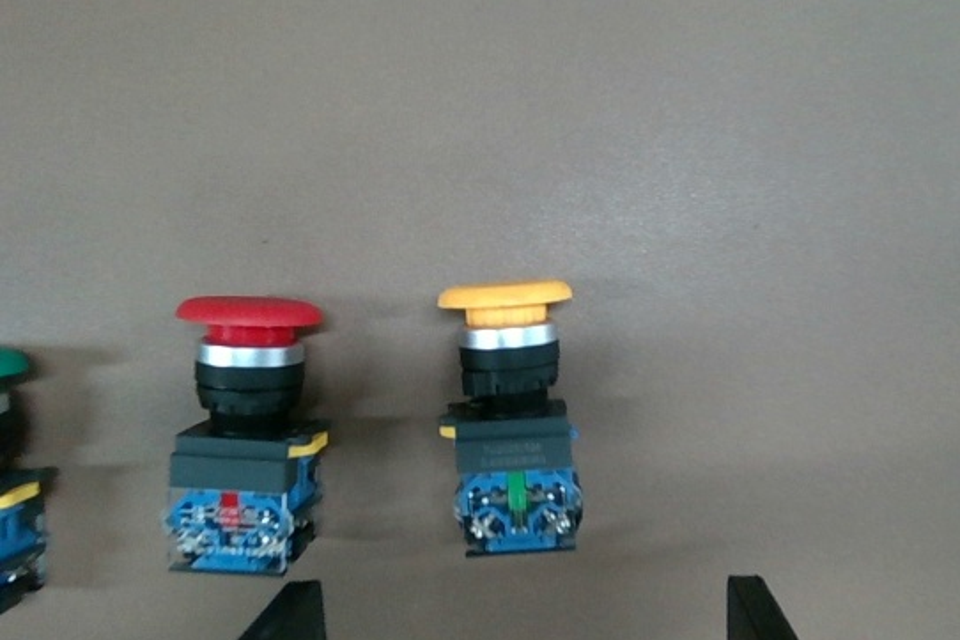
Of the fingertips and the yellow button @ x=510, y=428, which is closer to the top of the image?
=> the yellow button @ x=510, y=428
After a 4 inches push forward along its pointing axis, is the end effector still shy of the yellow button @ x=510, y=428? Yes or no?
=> no
